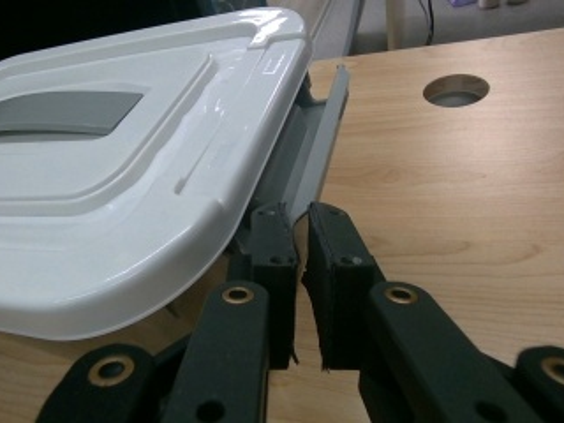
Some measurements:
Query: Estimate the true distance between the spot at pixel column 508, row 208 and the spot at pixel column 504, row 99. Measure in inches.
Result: 4.6 in
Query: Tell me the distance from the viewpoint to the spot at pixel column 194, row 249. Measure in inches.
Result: 3.6 in
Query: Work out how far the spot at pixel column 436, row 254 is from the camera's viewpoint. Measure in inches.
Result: 8.8 in
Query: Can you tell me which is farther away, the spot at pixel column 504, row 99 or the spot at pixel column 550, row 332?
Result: The spot at pixel column 504, row 99
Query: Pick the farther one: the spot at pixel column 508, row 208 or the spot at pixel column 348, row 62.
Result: The spot at pixel column 348, row 62
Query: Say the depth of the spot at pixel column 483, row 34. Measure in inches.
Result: 63.1 in
